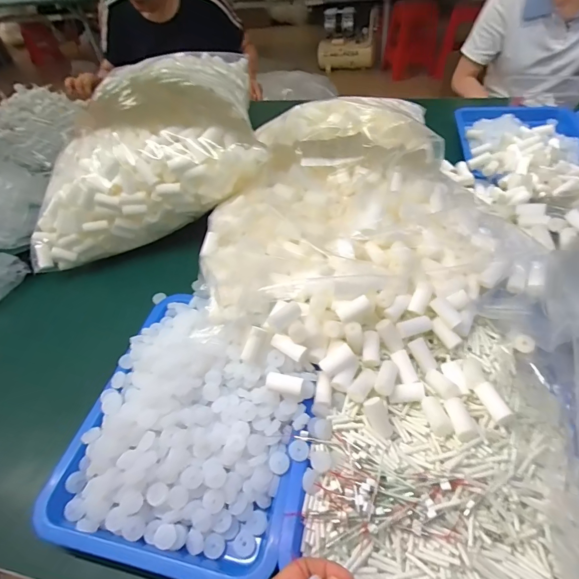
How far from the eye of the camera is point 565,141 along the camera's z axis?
778 millimetres

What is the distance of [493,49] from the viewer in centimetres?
107.6

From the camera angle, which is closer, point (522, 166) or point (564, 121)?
point (522, 166)

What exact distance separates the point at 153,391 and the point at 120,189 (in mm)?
363

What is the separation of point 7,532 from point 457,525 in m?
1.19

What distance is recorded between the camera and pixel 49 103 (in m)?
1.14

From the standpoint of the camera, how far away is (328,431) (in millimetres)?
402

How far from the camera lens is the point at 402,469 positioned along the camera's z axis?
0.37m

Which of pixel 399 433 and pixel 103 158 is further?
pixel 103 158

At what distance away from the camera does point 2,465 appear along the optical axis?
2.969 feet

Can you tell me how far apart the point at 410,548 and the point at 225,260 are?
0.38 m

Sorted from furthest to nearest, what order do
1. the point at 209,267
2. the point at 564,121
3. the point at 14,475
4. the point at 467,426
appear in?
the point at 14,475 > the point at 564,121 > the point at 209,267 > the point at 467,426

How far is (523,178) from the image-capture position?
653mm

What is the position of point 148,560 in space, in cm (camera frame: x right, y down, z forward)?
(-13.6, 26.3, 35.9)

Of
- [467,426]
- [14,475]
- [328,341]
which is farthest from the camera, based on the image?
[14,475]

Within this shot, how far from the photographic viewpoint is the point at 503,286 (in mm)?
461

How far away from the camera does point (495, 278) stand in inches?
18.05

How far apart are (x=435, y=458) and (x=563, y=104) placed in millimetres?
984

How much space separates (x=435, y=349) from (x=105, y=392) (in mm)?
420

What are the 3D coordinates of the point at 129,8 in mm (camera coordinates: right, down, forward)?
(-568, -993, 1308)

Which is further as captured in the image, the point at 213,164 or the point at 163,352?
the point at 213,164

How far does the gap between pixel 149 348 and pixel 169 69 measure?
55.9 centimetres

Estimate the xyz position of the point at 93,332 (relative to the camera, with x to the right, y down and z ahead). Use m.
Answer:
(-0.466, 0.101, 0.878)
